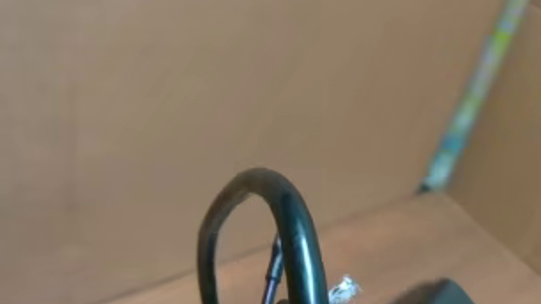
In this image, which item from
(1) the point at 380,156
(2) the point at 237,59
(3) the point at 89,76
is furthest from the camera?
(1) the point at 380,156

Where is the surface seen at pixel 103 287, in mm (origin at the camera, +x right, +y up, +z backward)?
(-225, -184, -815)

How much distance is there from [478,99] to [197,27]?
0.631 metres

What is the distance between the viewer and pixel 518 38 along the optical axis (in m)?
0.967

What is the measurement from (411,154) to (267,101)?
0.393m

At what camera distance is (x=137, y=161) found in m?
0.719

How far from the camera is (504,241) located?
1076 mm

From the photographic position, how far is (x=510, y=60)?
3.258 ft

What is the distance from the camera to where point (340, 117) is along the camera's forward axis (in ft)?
2.896

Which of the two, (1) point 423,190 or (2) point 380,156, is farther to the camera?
(1) point 423,190

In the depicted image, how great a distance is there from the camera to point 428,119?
1023 millimetres

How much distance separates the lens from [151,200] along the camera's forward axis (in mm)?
770

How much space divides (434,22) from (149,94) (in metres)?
0.460

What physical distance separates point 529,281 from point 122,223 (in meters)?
0.714

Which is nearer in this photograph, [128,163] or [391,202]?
[128,163]

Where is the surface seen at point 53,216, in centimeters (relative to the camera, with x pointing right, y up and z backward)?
(-25.1, -7.5, -70.1)

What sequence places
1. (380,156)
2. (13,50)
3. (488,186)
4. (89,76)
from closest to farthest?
(13,50) < (89,76) < (380,156) < (488,186)

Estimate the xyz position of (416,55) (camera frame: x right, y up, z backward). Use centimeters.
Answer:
(23.4, 15.4, -89.6)

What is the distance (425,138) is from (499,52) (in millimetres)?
207

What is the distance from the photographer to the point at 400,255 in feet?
3.318

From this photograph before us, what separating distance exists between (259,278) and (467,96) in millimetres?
517

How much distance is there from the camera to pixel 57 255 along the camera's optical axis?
0.738 meters
